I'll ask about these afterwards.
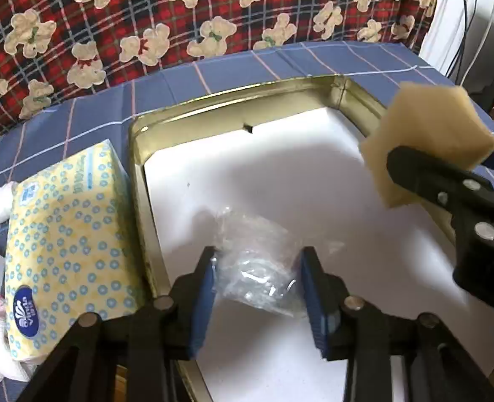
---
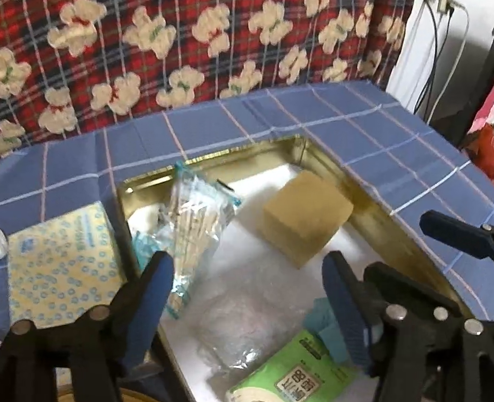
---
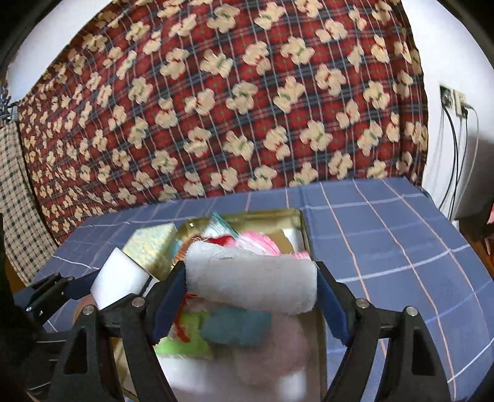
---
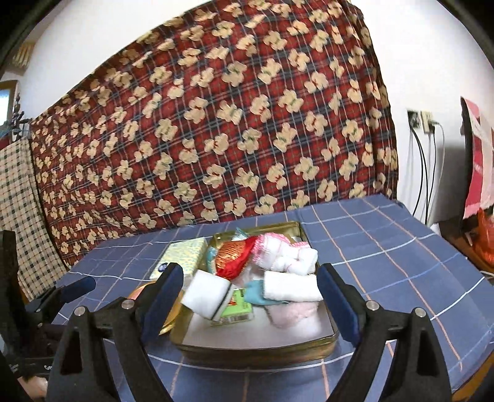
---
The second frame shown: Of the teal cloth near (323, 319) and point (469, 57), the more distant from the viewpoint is point (469, 57).
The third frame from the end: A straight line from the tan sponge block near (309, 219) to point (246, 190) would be 87 mm long.
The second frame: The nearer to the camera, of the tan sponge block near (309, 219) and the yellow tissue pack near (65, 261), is the yellow tissue pack.
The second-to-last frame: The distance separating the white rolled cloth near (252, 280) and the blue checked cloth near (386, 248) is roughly 252 mm.
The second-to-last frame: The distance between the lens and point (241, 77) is 334 mm.
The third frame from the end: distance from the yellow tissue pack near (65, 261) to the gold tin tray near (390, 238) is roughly 255 mm
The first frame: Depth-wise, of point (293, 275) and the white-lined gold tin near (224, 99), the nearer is point (293, 275).
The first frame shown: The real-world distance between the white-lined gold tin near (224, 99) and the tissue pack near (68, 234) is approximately 150 mm.
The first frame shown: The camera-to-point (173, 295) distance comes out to 85 mm.
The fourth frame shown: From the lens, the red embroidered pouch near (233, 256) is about 290 mm away.
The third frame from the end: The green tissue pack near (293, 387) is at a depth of 143 mm.
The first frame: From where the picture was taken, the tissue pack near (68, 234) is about 112 mm away.
